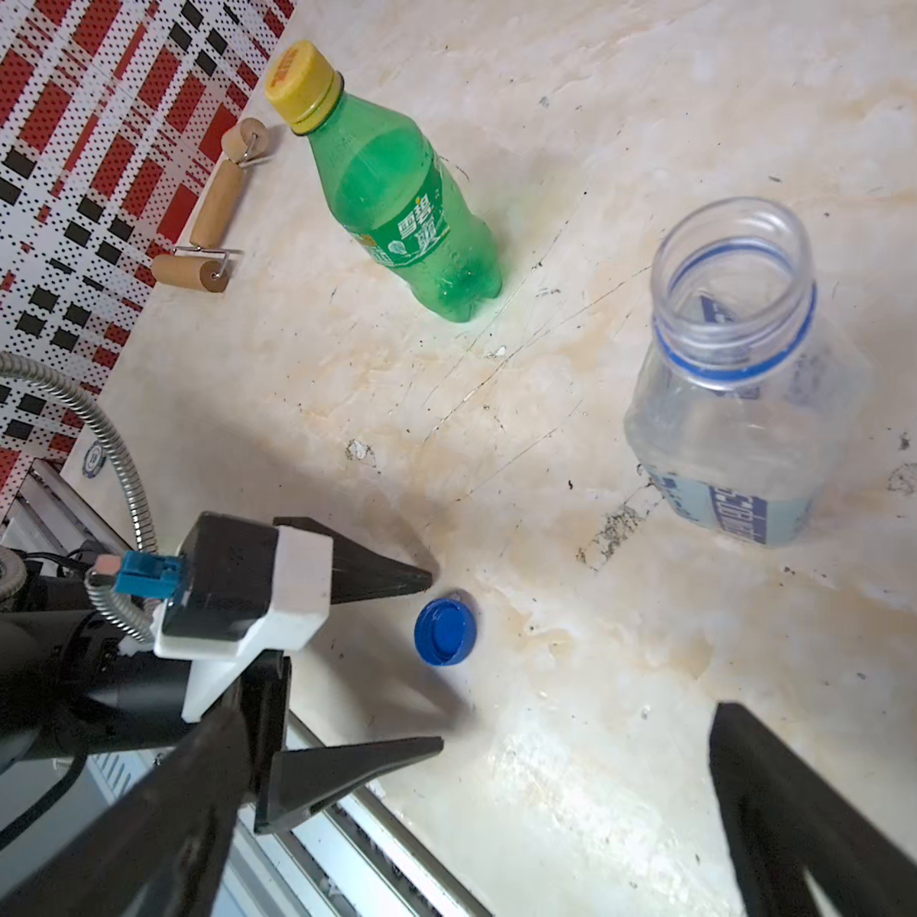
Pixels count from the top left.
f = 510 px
What's the along-axis gap between the gripper tips and the yellow cap at (303,87) (inches)? Digits only.
Answer: 7.7
How far should the end effector advance along its axis to be level with the green bottle at (395,202) (inches)? Digits only.
Answer: 8.7
What distance is the blue cap at (446,619) from the robot's fingertips (inches)? Digits only.
Answer: 7.6
In its own camera frame, must the tool tip rise or drop to point straight at the green bottle at (395,202)?
Answer: up
sideways offset the yellow cap at (303,87) vs gripper
I need it in inches.
Answer: 3.0 to the left
